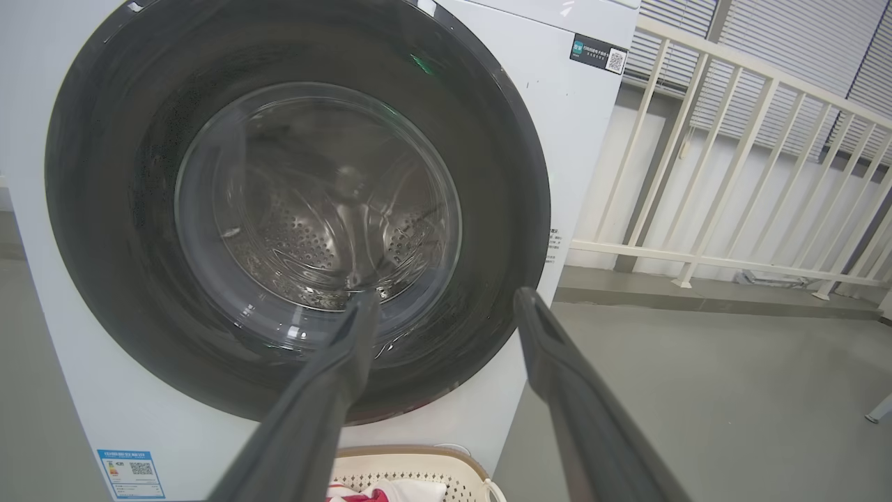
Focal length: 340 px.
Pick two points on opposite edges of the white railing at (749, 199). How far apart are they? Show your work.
Actual span ≈ 90.7 cm
Edges: (729, 268), (787, 74)
Span in pixels = √((787 − 729)² + (268 − 74)²) = 202 px
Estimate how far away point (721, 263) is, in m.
1.703
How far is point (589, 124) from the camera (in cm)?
38.2
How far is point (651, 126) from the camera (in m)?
1.493
